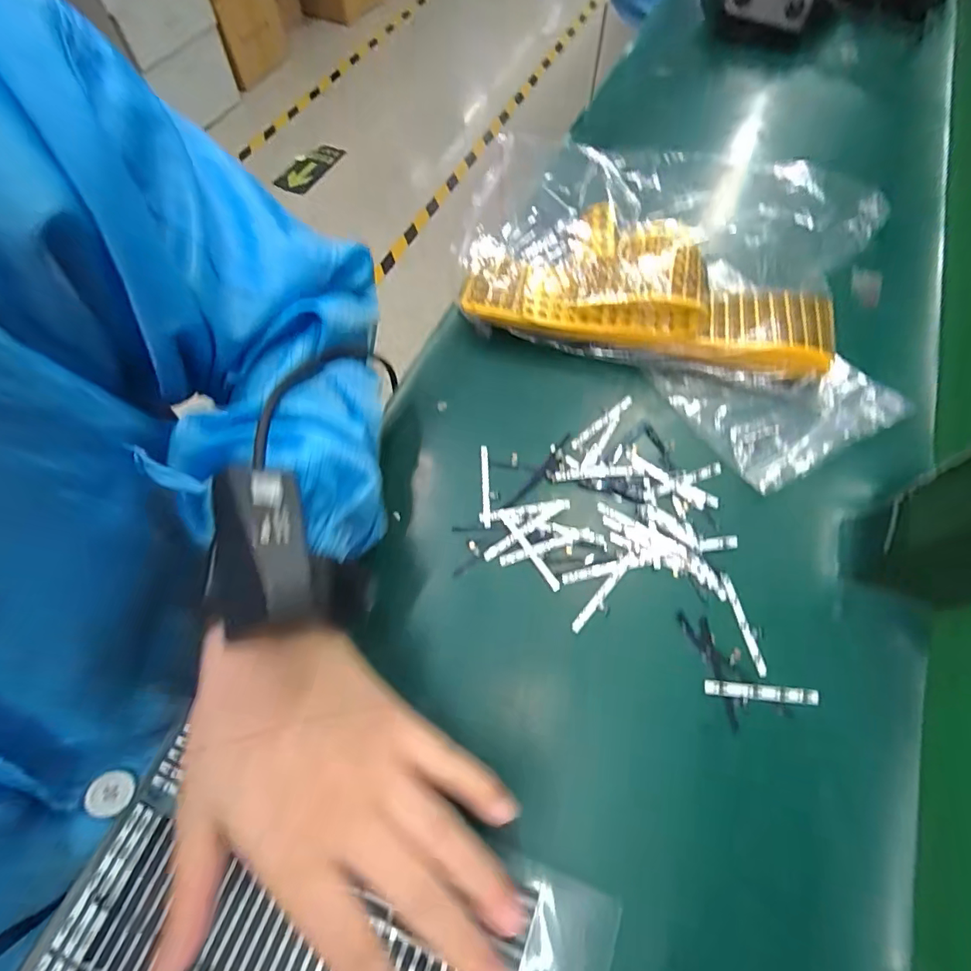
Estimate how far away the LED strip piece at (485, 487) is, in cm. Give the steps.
Opposite edges: (485, 446), (485, 528)
Actual size ~ 5.5 cm
Size in pixels = 528 - 446 = 82 px
Focal length ~ 500 px
Depth = focal length * actual size / size in pixels = 500 * 5.5 / 82 = 33.5 cm
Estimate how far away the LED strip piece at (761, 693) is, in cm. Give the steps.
Opposite edges: (703, 689), (820, 697)
Actual size ~ 6.3 cm
Size in pixels = sqrt((820 - 703)**2 + (697 - 689)**2) = 117 px
Depth = focal length * actual size / size in pixels = 500 * 6.3 / 117 = 26.9 cm
